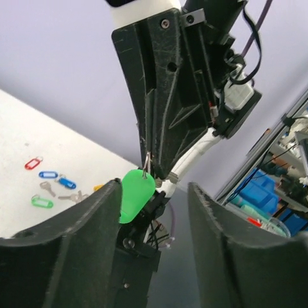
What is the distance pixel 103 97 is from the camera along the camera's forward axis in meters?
0.877

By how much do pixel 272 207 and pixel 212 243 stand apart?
114.9cm

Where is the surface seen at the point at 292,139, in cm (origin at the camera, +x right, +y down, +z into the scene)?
(43.6, -4.5, 77.4)

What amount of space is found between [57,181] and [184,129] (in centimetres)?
56.0

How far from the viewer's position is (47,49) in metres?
0.850

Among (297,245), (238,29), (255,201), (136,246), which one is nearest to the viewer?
(297,245)

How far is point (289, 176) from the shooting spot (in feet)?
4.773

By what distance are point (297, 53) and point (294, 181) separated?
947mm

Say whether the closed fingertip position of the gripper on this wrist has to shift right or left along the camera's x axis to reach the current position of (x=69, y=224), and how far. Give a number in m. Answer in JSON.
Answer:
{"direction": "left", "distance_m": 0.028}

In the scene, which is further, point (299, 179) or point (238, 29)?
point (299, 179)

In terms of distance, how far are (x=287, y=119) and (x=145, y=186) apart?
70.2 cm

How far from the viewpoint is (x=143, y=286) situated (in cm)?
55.8

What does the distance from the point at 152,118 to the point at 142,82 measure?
31 mm

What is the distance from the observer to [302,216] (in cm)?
152.6

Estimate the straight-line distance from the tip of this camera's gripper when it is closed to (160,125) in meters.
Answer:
0.048

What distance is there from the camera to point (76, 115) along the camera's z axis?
934 millimetres

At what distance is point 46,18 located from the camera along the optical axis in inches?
31.66

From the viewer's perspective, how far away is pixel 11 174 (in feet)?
2.076

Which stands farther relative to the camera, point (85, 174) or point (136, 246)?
point (85, 174)

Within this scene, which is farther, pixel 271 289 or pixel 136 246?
pixel 136 246

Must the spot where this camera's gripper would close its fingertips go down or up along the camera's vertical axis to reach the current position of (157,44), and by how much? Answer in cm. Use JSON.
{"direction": "up", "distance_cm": 10.0}

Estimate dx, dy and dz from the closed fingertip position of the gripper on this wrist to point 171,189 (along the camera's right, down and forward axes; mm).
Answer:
(42, 67, 458)

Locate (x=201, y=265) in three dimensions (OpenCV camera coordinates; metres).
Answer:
(0.018, 0.042, 0.095)

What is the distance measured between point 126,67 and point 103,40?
674mm

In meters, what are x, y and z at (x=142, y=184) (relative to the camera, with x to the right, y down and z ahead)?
(-0.008, 0.020, 0.165)

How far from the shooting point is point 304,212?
4.882ft

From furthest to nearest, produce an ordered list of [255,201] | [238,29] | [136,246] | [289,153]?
[255,201] > [289,153] > [238,29] > [136,246]
